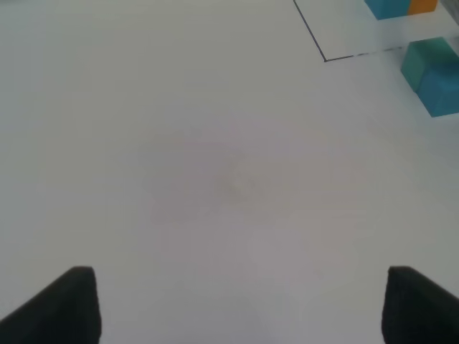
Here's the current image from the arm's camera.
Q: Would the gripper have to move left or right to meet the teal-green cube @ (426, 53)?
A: right
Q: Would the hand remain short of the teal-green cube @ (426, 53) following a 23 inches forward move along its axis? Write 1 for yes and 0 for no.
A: 0
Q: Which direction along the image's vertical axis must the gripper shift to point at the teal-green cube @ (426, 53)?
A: up
